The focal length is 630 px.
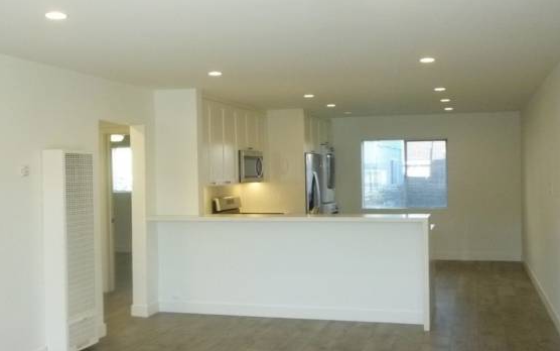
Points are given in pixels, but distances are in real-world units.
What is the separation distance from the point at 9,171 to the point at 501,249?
750 centimetres

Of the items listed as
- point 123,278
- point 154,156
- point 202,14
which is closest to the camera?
point 202,14

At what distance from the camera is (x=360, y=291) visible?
236 inches

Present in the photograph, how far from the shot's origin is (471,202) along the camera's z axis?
32.1 ft

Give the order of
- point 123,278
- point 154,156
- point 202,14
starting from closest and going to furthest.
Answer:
point 202,14
point 154,156
point 123,278

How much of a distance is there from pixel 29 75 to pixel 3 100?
35cm

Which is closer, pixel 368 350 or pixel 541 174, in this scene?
pixel 368 350

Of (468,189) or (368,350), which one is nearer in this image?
(368,350)

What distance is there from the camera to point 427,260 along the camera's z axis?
18.8ft

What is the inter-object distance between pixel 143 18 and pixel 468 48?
7.86ft

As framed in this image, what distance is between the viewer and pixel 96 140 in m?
5.46

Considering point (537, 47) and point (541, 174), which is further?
point (541, 174)

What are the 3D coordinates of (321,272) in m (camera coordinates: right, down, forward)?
(0.40, 0.94, 6.08)

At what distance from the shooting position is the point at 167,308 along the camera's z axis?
21.2 ft

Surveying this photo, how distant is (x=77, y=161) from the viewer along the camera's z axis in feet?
15.9

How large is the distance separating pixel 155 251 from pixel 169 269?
24 cm

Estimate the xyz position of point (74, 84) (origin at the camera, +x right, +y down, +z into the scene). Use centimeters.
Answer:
(-170, -75, 515)

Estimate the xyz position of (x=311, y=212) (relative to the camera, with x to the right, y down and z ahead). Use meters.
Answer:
(0.43, 0.51, 8.68)

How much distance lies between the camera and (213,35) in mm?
3962

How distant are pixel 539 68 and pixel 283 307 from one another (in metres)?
3.19

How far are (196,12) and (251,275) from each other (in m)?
3.44

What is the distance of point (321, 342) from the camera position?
17.1 feet

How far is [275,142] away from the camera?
867 cm
